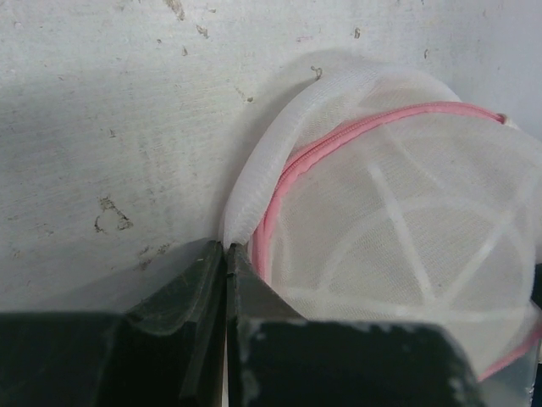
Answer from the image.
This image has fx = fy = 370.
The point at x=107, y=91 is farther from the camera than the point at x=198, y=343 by 4 cm.
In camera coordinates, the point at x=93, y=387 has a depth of 3 cm.
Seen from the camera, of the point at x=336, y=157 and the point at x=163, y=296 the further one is the point at x=336, y=157.
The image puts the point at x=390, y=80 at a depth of 17 cm.
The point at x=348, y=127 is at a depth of 16 cm.
